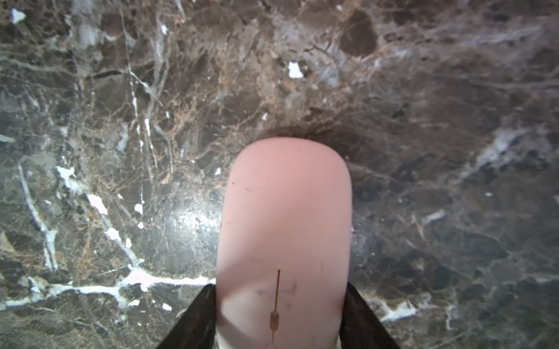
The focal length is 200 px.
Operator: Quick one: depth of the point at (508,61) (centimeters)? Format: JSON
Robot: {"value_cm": 8.6}
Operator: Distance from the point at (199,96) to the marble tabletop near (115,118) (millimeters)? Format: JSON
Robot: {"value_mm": 51}
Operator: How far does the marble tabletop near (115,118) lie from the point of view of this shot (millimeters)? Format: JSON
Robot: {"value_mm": 109}
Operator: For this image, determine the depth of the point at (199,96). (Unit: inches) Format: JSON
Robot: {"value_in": 4.0}
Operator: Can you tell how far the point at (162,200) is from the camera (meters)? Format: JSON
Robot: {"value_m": 0.116}
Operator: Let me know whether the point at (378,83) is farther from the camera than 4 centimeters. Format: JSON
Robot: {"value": true}
